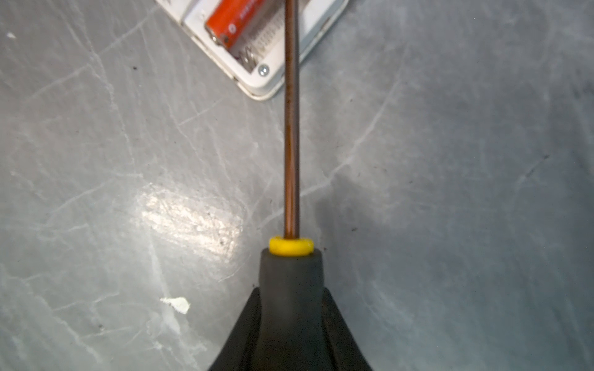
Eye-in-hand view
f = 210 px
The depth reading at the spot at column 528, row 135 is 90 mm.
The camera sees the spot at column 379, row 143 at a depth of 90 mm.
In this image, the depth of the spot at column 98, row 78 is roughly 88 mm.
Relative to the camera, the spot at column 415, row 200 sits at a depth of 93 mm.
